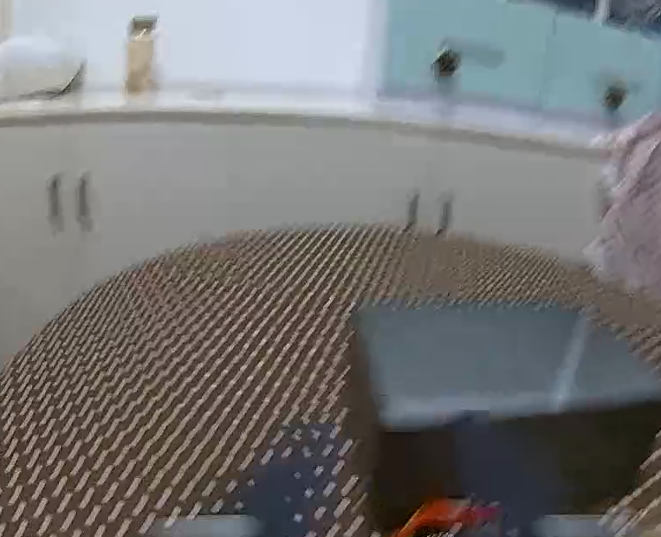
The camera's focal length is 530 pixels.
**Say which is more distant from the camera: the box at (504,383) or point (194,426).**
point (194,426)

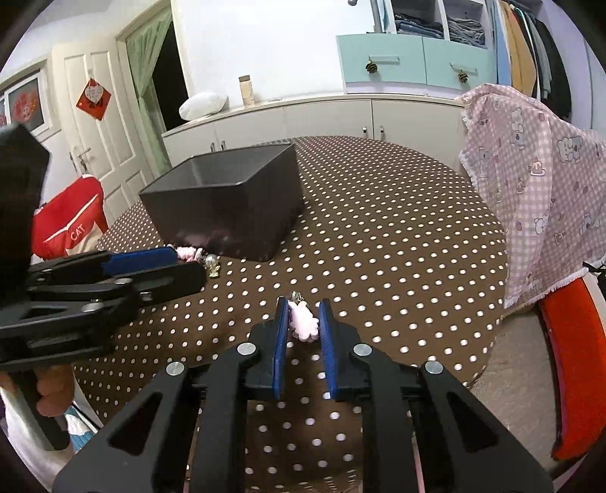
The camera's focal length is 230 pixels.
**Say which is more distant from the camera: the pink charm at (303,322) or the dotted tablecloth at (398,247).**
the dotted tablecloth

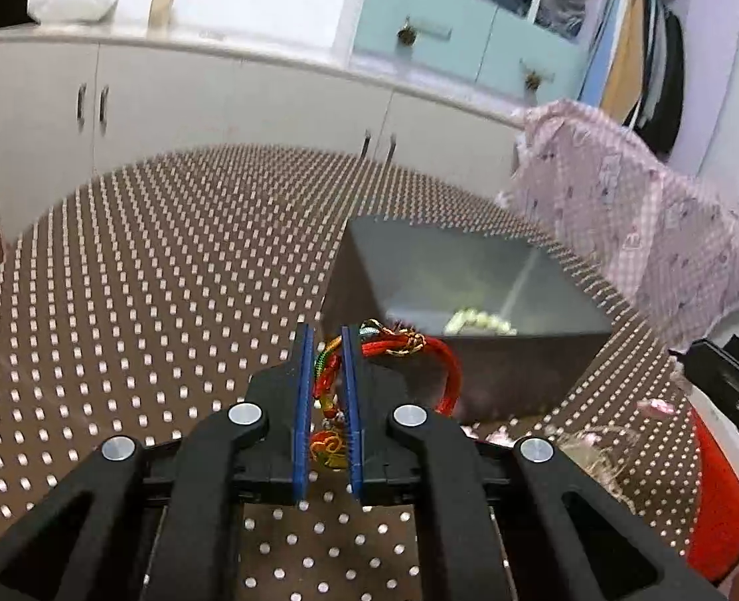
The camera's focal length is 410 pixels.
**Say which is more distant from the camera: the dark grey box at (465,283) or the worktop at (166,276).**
the worktop

